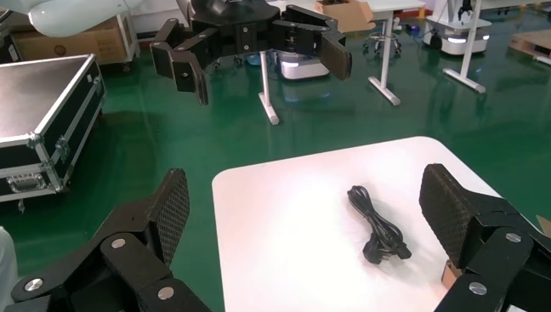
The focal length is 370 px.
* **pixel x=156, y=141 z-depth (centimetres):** 259.3
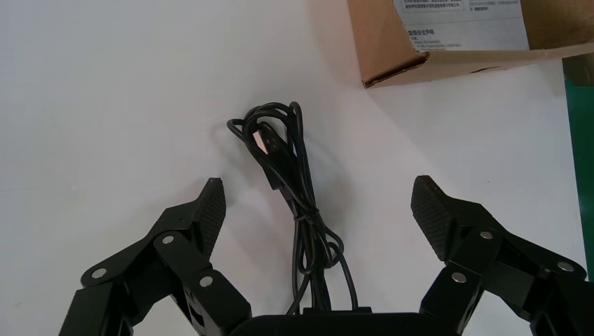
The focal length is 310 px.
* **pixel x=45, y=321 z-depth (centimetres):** 12.6
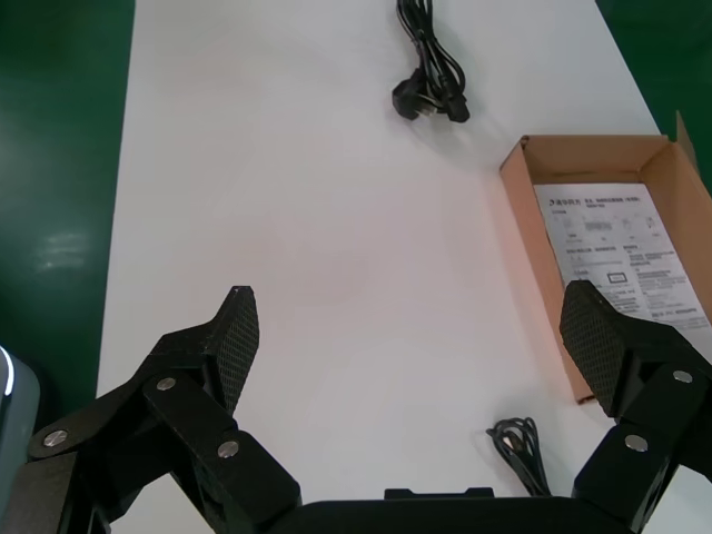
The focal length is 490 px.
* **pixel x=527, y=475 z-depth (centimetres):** 33.1
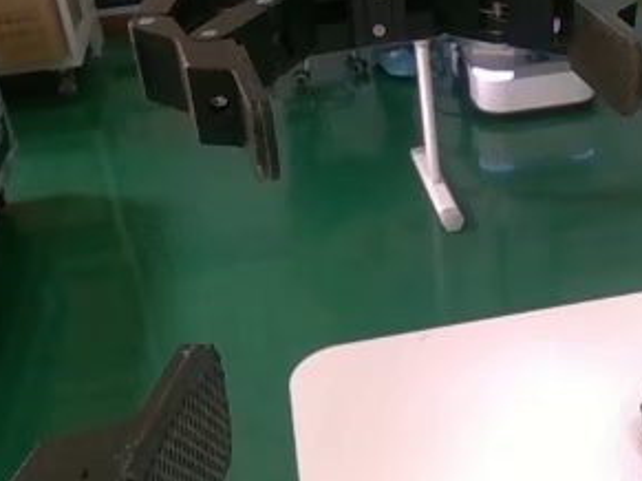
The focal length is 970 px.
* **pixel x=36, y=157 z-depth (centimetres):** 350.7
